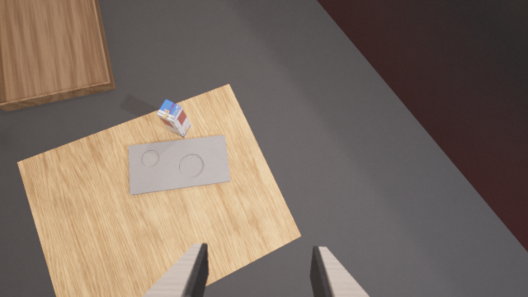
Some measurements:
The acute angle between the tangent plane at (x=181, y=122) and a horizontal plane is 90 degrees.
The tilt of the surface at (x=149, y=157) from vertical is 89 degrees.
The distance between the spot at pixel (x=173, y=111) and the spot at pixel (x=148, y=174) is 0.111 meters.
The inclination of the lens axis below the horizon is 75 degrees.
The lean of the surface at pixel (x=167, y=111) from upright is 90 degrees.
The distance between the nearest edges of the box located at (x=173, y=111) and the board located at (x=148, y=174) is 0.005 meters.
